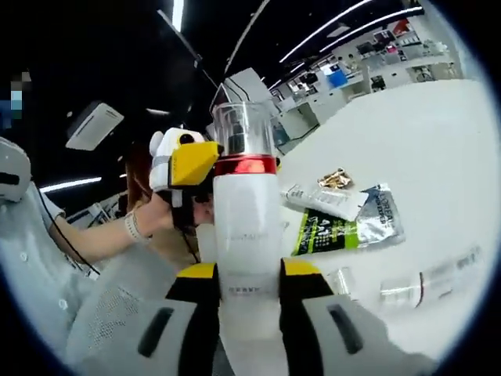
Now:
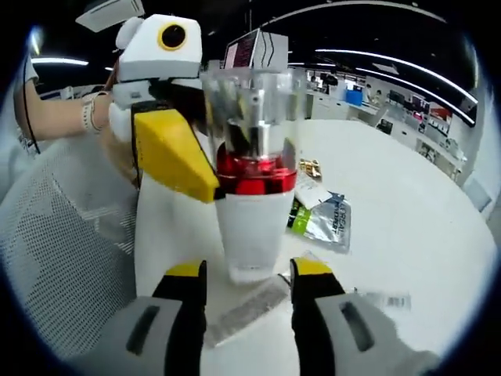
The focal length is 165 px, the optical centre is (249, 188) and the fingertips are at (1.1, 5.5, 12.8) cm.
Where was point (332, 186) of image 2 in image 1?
[365, 183]
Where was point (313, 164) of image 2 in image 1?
[339, 173]
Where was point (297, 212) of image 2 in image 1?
[344, 229]
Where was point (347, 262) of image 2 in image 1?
[405, 250]
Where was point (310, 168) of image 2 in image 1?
[338, 179]
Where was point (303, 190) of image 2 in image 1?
[340, 205]
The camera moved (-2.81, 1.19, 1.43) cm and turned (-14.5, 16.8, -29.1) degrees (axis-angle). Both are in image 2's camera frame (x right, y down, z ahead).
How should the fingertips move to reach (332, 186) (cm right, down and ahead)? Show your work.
Same point in image 1: (365, 183)
Lens distortion: too large to triangulate
Depth by eye: about 27.2 cm
Right of the camera: about 15.0 cm
Down from the camera: about -0.2 cm
Offset = (right, down, depth) - fingertips = (15.0, -0.2, 27.2) - (1.1, 5.5, 12.8) = (13.9, -5.7, 14.4) cm
Is that point where the fingertips would close? no
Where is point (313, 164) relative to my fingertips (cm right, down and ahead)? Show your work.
Same point in image 1: (339, 173)
Lens distortion: too large to triangulate
Depth by eye: about 32.0 cm
Right of the camera: about 13.3 cm
Down from the camera: about -4.9 cm
Offset = (right, down, depth) - fingertips = (13.3, -4.9, 32.0) - (1.1, 5.5, 12.8) = (12.2, -10.4, 19.2) cm
Is that point where the fingertips would close? no
